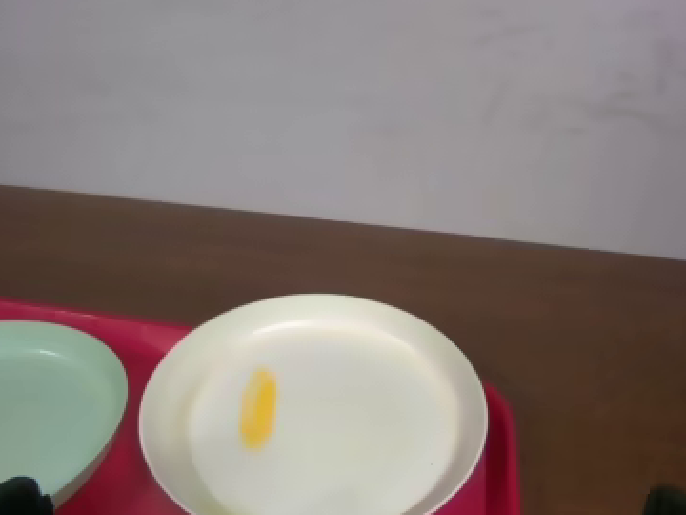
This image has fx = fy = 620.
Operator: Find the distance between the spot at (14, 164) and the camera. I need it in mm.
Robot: 688
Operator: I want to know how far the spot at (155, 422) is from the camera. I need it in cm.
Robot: 33.1
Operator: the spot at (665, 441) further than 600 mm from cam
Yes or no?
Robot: no
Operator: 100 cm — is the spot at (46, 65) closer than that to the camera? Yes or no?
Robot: yes
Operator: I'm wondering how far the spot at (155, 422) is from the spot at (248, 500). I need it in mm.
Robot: 70
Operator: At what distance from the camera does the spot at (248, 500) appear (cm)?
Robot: 30.3
